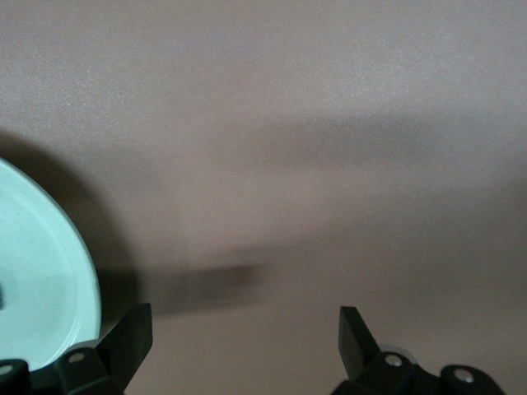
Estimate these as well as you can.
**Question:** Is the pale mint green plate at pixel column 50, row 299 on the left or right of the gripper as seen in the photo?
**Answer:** left

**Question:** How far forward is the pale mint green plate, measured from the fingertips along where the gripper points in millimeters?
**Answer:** 34

